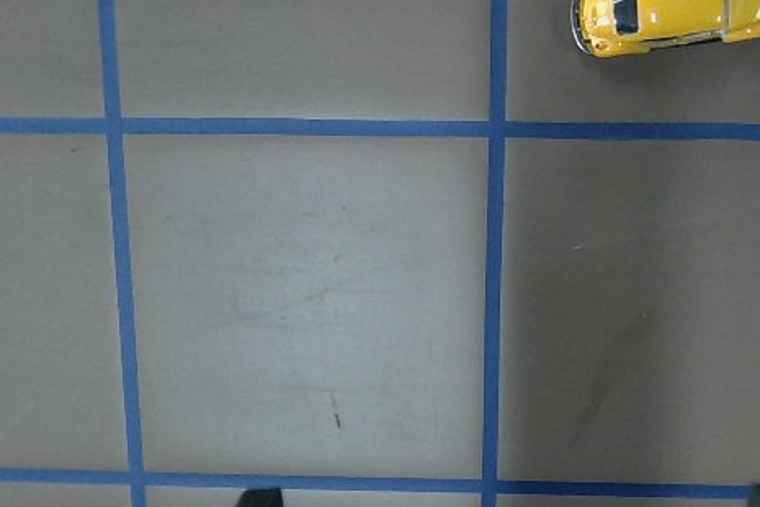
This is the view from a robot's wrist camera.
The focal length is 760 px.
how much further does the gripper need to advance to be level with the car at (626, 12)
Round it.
approximately 28 cm
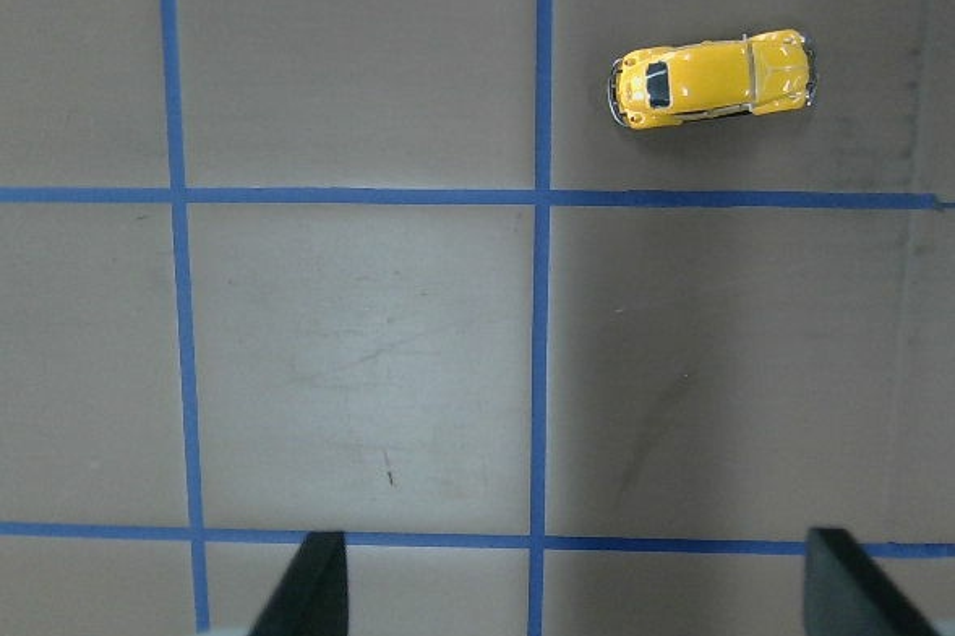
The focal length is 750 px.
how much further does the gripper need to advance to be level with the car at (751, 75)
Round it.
approximately 28 cm
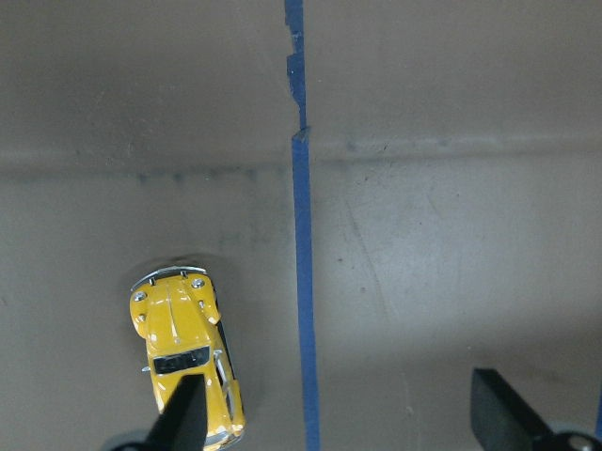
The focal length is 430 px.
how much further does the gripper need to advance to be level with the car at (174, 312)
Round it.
approximately 9 cm
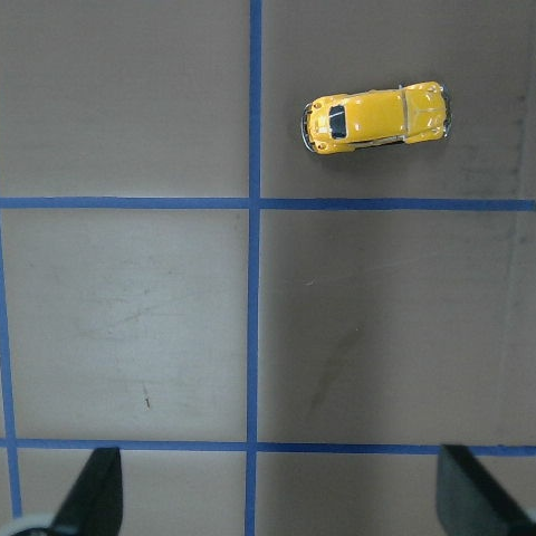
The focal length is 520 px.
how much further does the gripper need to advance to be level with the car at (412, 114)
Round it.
approximately 27 cm
